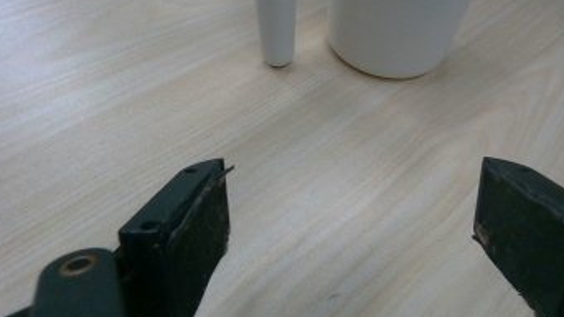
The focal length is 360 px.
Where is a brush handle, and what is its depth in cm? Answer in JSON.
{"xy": [282, 0], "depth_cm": 15.9}
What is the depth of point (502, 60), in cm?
22.0
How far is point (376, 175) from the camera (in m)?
0.15
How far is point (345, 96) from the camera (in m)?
0.18
